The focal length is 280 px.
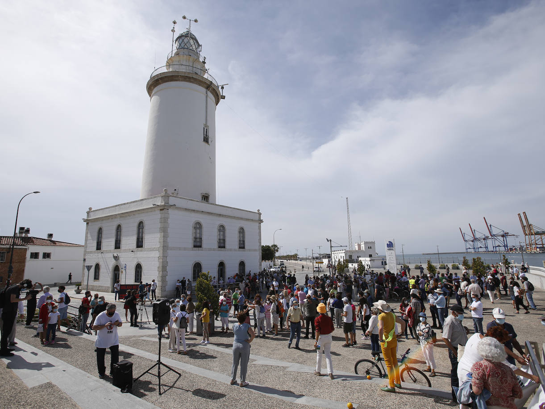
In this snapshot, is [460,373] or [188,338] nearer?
[460,373]

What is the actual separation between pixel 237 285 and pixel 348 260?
4613cm

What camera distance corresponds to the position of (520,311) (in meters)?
13.3

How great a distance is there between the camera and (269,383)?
596 centimetres

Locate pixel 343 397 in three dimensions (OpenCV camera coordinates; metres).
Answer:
(1.34, 3.63, 5.29)

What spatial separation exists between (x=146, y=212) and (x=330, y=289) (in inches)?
595

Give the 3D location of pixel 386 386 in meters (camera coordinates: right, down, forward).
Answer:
(2.25, 3.61, 5.59)

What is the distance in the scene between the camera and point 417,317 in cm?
958

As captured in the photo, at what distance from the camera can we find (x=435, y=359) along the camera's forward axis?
24.8 feet

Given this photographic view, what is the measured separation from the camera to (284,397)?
5.31m

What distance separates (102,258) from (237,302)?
57.4ft

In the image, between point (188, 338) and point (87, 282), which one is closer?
point (188, 338)

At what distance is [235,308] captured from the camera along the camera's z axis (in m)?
13.4

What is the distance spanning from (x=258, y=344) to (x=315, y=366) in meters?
3.08

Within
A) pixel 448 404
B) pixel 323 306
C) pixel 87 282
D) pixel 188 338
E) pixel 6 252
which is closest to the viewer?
pixel 448 404

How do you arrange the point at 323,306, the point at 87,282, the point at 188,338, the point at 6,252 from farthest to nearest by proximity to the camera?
1. the point at 6,252
2. the point at 87,282
3. the point at 188,338
4. the point at 323,306

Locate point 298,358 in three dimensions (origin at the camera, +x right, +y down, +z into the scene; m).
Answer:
(0.73, 4.42, 8.01)

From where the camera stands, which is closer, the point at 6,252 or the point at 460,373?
the point at 460,373

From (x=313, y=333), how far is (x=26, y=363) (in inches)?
335

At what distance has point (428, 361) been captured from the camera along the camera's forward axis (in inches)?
256

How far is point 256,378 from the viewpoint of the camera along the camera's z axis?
6.25 meters

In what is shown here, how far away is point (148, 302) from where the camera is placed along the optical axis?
18348 mm

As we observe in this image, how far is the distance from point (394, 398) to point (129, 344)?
801 cm
